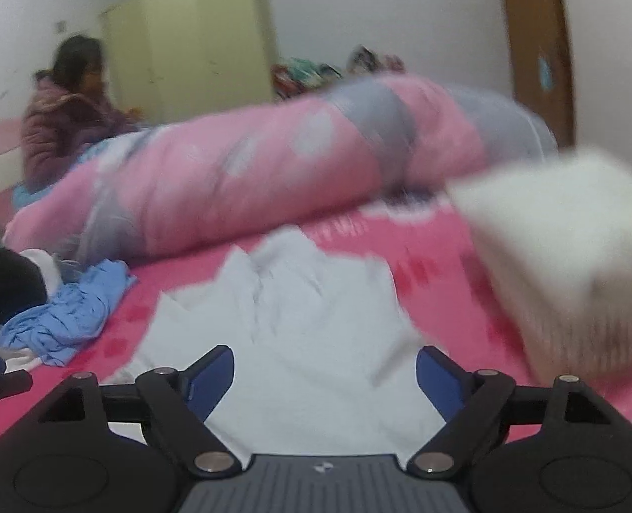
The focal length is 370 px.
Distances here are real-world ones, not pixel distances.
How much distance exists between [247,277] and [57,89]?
88.6 centimetres

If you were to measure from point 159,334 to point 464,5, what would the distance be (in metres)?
2.586

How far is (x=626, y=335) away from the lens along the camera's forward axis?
226mm

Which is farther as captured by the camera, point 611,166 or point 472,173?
point 472,173

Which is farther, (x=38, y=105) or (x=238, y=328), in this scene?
(x=38, y=105)

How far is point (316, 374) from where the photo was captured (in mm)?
371

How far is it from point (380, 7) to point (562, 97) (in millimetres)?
1284

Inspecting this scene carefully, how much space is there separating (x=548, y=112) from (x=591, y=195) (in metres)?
1.858

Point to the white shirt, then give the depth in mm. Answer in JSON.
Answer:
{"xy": [297, 326], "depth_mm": 477}

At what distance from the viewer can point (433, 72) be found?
2.187 meters

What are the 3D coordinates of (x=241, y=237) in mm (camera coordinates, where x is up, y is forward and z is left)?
(39, 761, 154)

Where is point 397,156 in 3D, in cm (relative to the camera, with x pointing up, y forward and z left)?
(21.2, 75.6, -17.1)

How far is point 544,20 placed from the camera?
1377 millimetres

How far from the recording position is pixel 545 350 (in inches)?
11.94

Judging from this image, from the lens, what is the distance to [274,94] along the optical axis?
2079 mm

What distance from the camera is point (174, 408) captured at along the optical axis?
0.071 meters

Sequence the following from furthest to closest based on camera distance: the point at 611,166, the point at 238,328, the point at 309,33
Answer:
the point at 309,33
the point at 238,328
the point at 611,166

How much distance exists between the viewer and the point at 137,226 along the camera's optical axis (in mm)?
693
